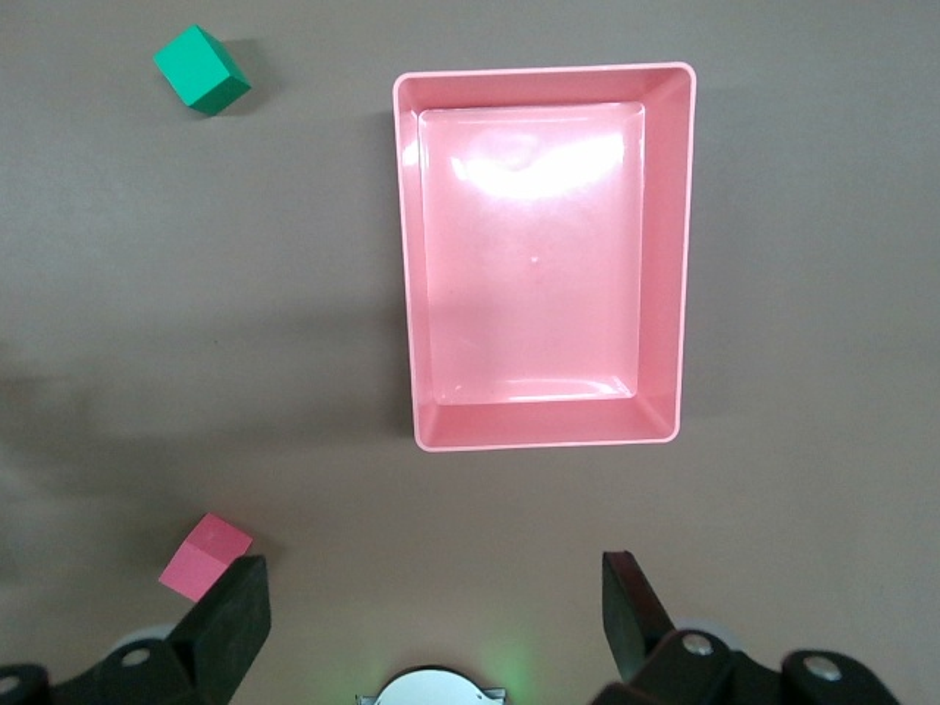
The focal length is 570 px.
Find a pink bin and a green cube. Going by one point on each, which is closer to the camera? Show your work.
Pink bin: pixel (547, 176), depth: about 55.4 cm
Green cube: pixel (207, 80), depth: about 48.8 cm
Comparison: 48.8 < 55.4
Answer: green cube
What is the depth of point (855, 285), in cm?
58.0
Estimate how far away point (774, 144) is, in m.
0.546
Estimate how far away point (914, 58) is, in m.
0.526
